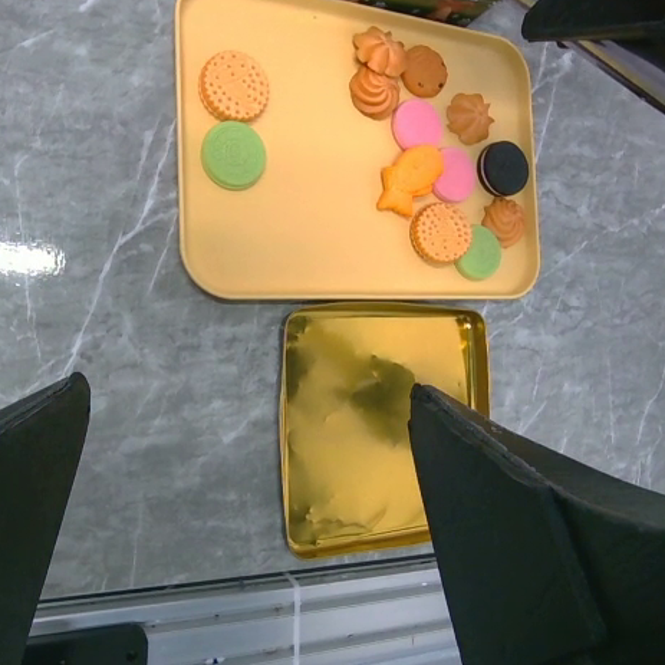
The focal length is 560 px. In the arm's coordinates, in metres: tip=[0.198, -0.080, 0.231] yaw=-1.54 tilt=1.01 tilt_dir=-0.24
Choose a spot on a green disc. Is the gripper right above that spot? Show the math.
Green disc: pixel (231, 150)
Where the gripper would land: (123, 378)
Offset right in the picture ≈ 0.065 m
Offset up in the picture ≈ 0.153 m
Picture right, in the arm's axes = (cos(yaw), sin(yaw)) = (cos(-1.54), sin(-1.54)) = (0.031, -1.000)
Picture up, in the arm's axes = (-sin(yaw), cos(yaw)) = (1.000, 0.031)
Move = offset right × picture right + offset up × picture up = 0.065 × (0.031, -1.000) + 0.153 × (1.000, 0.031) = (0.155, -0.060) m
Target = tip + move = (0.198, -0.080) + (0.155, -0.060) = (0.353, -0.140) m
Length of the move = √(0.155² + (-0.060)²) = 0.166 m
Lined up (within 0.02 m)? 0.166 ≥ 0.02, so no
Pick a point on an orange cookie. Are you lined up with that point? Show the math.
Orange cookie: pixel (231, 82)
Where the gripper would land: (123, 378)
Offset right in the picture ≈ 0.063 m
Offset up in the picture ≈ 0.198 m
Picture right, in the arm's axes = (cos(yaw), sin(yaw)) = (cos(-1.54), sin(-1.54)) = (0.031, -1.000)
Picture up, in the arm's axes = (-sin(yaw), cos(yaw)) = (1.000, 0.031)
Move = offset right × picture right + offset up × picture up = 0.063 × (0.031, -1.000) + 0.198 × (1.000, 0.031) = (0.200, -0.057) m
Target = tip + move = (0.198, -0.080) + (0.200, -0.057) = (0.398, -0.137) m
Length of the move = √(0.200² + (-0.057)²) = 0.208 m
Lined up (within 0.02 m)? 0.208 ≥ 0.02, so no
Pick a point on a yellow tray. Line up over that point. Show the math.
Yellow tray: pixel (355, 358)
Where the gripper would land: (123, 378)
Offset right in the picture ≈ 0.166 m
Offset up in the picture ≈ 0.016 m
Picture right, in the arm's axes = (cos(yaw), sin(yaw)) = (cos(-1.54), sin(-1.54)) = (0.031, -1.000)
Picture up, in the arm's axes = (-sin(yaw), cos(yaw)) = (1.000, 0.031)
Move = offset right × picture right + offset up × picture up = 0.166 × (0.031, -1.000) + 0.016 × (1.000, 0.031) = (0.021, -0.166) m
Target = tip + move = (0.198, -0.080) + (0.021, -0.166) = (0.219, -0.246) m
Length of the move = √(0.021² + (-0.166)²) = 0.167 m
Already lined up (within 0.02 m)? 0.167 ≥ 0.02, so no
